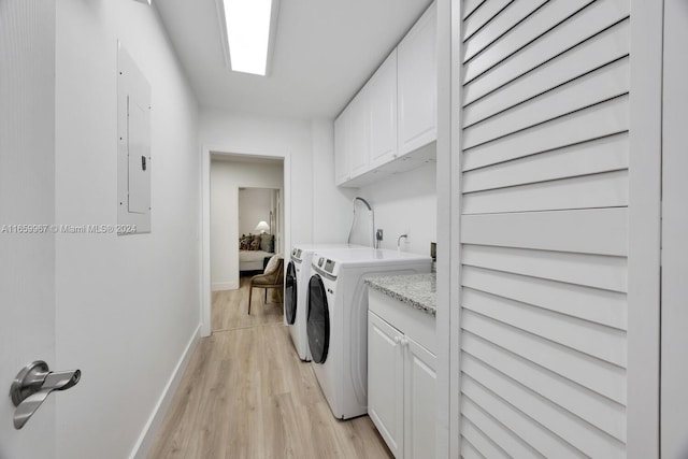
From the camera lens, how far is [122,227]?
118 centimetres

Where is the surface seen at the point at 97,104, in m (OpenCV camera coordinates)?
(-0.90, -0.45, 1.00)

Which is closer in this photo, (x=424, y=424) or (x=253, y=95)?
(x=424, y=424)

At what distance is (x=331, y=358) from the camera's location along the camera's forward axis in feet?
5.57

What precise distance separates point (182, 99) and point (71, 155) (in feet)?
5.22

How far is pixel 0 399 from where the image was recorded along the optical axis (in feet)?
1.23

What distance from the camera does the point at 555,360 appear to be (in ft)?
1.65

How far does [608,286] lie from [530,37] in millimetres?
489

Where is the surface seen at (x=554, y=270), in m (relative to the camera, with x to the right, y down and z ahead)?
(0.39, 0.08, 0.51)

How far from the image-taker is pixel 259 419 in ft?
5.53

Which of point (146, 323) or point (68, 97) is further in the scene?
point (146, 323)

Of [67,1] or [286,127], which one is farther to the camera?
[286,127]

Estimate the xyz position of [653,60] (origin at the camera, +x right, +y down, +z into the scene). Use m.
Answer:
(0.42, -0.23, 0.37)

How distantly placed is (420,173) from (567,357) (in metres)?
1.83

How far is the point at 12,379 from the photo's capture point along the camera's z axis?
1.31ft

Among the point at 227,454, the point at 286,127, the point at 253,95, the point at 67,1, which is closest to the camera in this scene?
the point at 67,1

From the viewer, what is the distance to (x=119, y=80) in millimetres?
1156

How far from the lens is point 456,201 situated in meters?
0.72

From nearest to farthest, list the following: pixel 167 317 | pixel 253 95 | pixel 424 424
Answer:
pixel 424 424 → pixel 167 317 → pixel 253 95

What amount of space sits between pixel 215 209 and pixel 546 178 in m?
5.22

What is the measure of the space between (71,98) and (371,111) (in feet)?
6.07

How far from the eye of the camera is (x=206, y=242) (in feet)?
9.61

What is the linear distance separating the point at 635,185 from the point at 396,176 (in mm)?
2161
